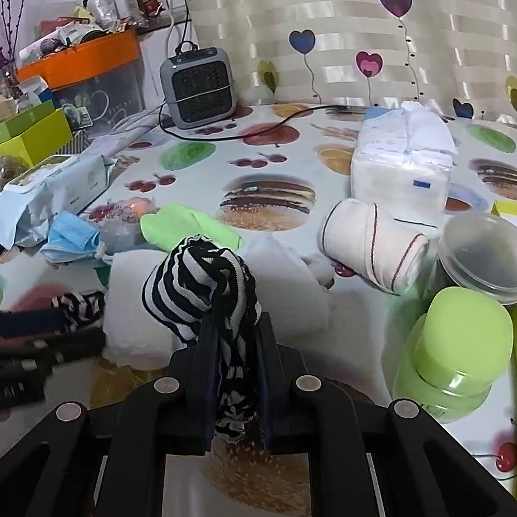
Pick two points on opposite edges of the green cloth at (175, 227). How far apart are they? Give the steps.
Real size: about 7.2 cm
Edges: (142, 228), (227, 226)
Size in the image = sqrt((227 - 142)^2 + (228 - 226)^2) = 85 px
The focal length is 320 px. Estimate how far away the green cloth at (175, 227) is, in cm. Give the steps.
Depth = focal length * real size / size in the image = 320 * 7.2 / 85 = 27.1 cm
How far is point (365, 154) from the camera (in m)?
0.231
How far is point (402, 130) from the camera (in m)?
0.230
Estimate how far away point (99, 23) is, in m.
0.550
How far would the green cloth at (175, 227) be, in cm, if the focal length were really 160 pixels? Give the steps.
Depth = focal length * real size / size in the image = 160 * 7.2 / 85 = 13.6 cm
